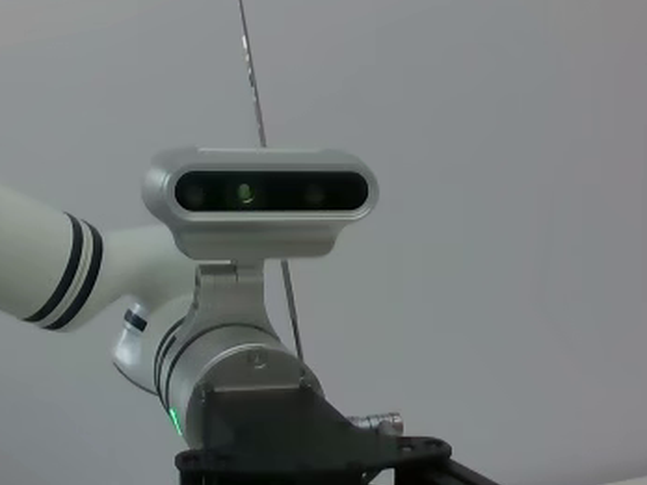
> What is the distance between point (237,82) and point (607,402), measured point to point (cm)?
37.9 cm
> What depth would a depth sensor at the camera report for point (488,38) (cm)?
86.5 cm
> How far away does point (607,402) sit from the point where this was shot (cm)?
89.6 cm
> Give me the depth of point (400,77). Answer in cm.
85.6 cm
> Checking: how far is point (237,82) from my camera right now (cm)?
83.2 cm
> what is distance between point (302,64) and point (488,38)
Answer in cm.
14.2 cm
